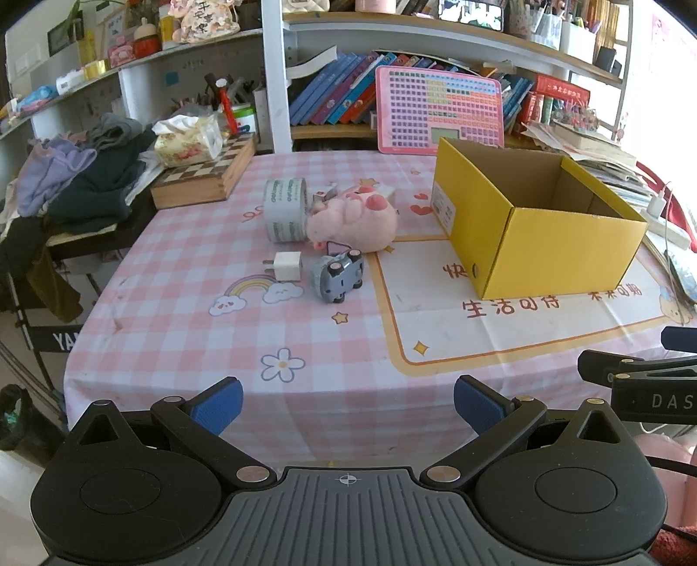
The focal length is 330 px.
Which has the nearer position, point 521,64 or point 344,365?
point 344,365

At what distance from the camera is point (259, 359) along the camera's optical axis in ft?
0.940

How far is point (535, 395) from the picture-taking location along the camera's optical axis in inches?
11.46

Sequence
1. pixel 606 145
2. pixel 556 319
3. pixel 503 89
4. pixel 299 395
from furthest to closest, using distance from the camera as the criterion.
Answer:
pixel 503 89
pixel 606 145
pixel 556 319
pixel 299 395

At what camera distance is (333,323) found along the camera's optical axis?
1.046 ft

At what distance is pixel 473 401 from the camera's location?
0.374ft

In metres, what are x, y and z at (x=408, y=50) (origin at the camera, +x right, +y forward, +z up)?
(0.165, 0.701, 0.701)

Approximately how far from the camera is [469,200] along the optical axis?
1.130 ft

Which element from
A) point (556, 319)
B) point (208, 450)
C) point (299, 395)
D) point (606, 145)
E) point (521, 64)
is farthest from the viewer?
point (521, 64)

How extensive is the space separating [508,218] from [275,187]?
26.0cm

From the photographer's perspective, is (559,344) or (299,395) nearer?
(299,395)

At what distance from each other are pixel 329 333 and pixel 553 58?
96.0 cm

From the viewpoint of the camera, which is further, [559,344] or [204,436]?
[559,344]

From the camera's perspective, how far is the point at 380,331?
1.021 feet

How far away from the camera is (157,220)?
480 mm

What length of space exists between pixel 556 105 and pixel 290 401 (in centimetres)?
102.4

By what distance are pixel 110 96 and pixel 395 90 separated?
0.934m

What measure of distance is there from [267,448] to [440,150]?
437mm

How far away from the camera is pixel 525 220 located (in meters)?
0.265

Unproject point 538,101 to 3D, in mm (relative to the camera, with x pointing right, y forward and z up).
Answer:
(549, 694, 581)

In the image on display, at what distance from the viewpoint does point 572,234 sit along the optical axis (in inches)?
10.93

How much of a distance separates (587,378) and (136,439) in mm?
217

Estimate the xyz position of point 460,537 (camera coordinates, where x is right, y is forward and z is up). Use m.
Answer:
(0.019, 0.042, -0.040)
